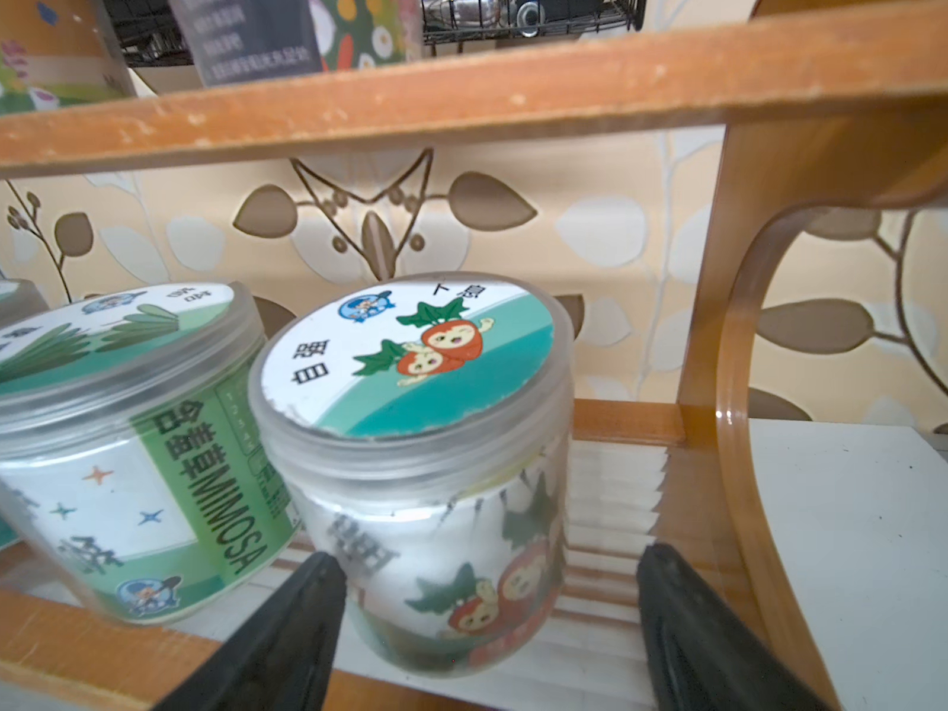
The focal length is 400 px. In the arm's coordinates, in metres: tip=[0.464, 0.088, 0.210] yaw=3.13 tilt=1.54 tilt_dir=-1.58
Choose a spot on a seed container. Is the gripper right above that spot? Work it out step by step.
Seed container: at (416, 382)
Going straight down, the gripper lands at: (486, 574)
Gap right in the picture ≈ -0.012 m
Gap up in the picture ≈ 0.017 m
Picture right, in the arm's axes = (cos(yaw), sin(yaw)) = (cos(3.13), sin(3.13)) = (-1.000, 0.012)
Picture up, in the arm's axes = (-sin(yaw), cos(yaw)) = (-0.012, -1.000)
Move = gap right × picture right + gap up × picture up = -0.012 × (-1.000, 0.012) + 0.017 × (-0.012, -1.000) = (0.012, -0.017) m
Target = tip + move = (0.464, 0.088) + (0.012, -0.017) = (0.476, 0.071) m
Distance to move = √(0.012² + (-0.017)²) = 0.021 m
Lined up (within 0.02 m)? 0.021 ≥ 0.02, so no
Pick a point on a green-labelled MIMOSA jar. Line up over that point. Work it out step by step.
Green-labelled MIMOSA jar: at (110, 431)
Going straight down, the gripper lands at: (486, 574)
Gap right in the picture ≈ -0.096 m
Gap up in the picture ≈ 0.022 m
Picture right, in the arm's axes = (cos(yaw), sin(yaw)) = (cos(3.13), sin(3.13)) = (-1.000, 0.012)
Picture up, in the arm's axes = (-sin(yaw), cos(yaw)) = (-0.012, -1.000)
Move = gap right × picture right + gap up × picture up = -0.096 × (-1.000, 0.012) + 0.022 × (-0.012, -1.000) = (0.096, -0.023) m
Target = tip + move = (0.464, 0.088) + (0.096, -0.023) = (0.560, 0.065) m
Distance to move = √(0.096² + (-0.023)²) = 0.099 m
Already lined up (within 0.02 m)? 0.099 ≥ 0.02, so no
